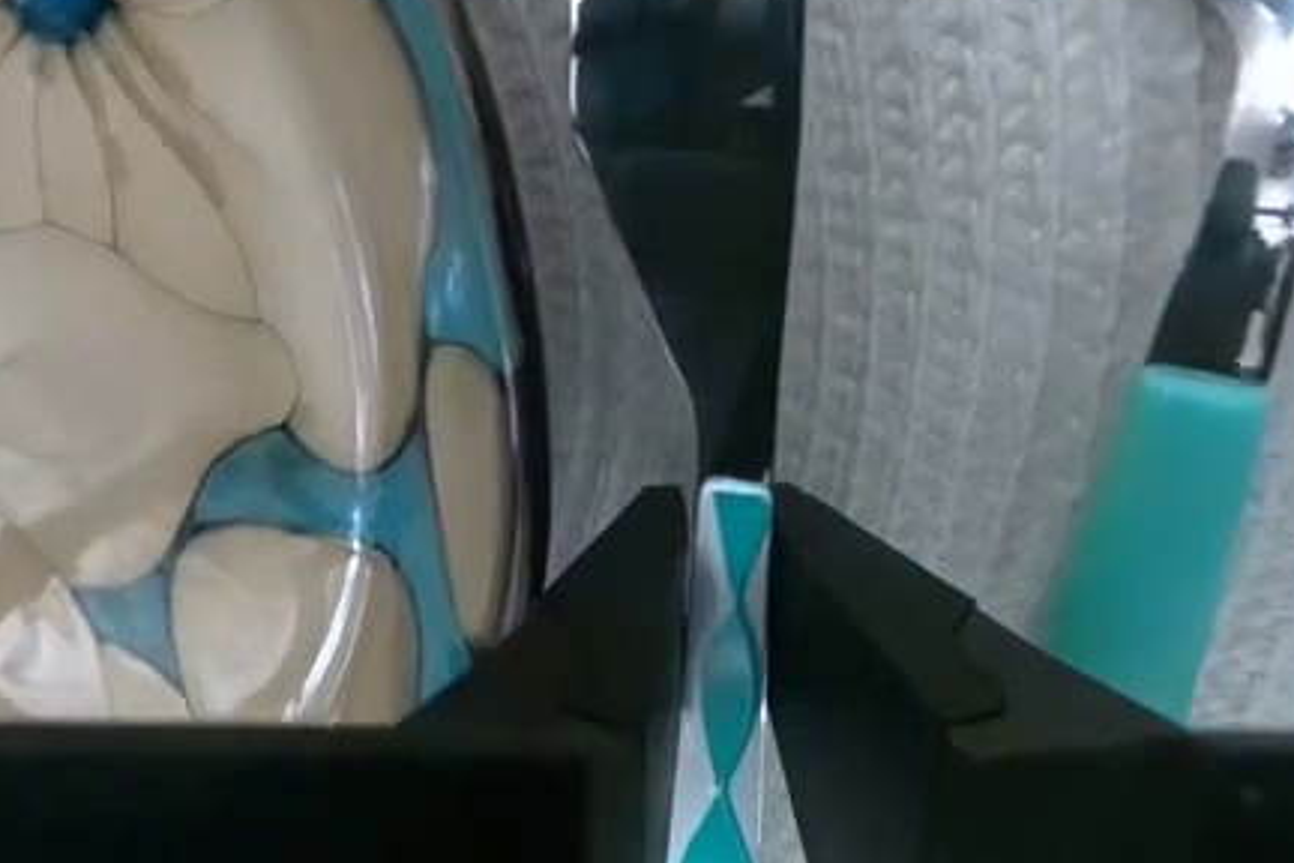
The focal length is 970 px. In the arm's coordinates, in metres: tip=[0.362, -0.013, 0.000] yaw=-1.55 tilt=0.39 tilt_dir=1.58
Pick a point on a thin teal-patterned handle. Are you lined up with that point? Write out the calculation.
Thin teal-patterned handle: pixel (729, 681)
Where the gripper would land: (715, 521)
Gap right in the picture ≈ 0.009 m
Gap up in the picture ≈ -0.003 m
Picture right, in the arm's axes = (cos(yaw), sin(yaw)) = (cos(-1.55), sin(-1.55)) = (0.021, -1.000)
Picture up, in the arm's axes = (-sin(yaw), cos(yaw)) = (1.000, 0.021)
Move = gap right × picture right + gap up × picture up = 0.009 × (0.021, -1.000) + (-0.003) × (1.000, 0.021) = (-0.003, -0.009) m
New position = tip + move = (0.362, -0.013) + (-0.003, -0.009) = (0.359, -0.022) m
Length of the move = √((-0.003)² + (-0.009)²) = 0.009 m
Lined up (within 0.02 m)? 0.009 < 0.02, so yes
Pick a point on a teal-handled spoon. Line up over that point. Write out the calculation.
Teal-handled spoon: pixel (1187, 486)
Where the gripper would land: (715, 521)
Gap right in the picture ≈ 0.044 m
Gap up in the picture ≈ 0.013 m
Picture right, in the arm's axes = (cos(yaw), sin(yaw)) = (cos(-1.55), sin(-1.55)) = (0.021, -1.000)
Picture up, in the arm's axes = (-sin(yaw), cos(yaw)) = (1.000, 0.021)
Move = gap right × picture right + gap up × picture up = 0.044 × (0.021, -1.000) + 0.013 × (1.000, 0.021) = (0.014, -0.044) m
New position = tip + move = (0.362, -0.013) + (0.014, -0.044) = (0.376, -0.057) m
Length of the move = √(0.014² + (-0.044)²) = 0.046 m
Lined up before moving (within 0.02 m)? 0.046 ≥ 0.02, so no
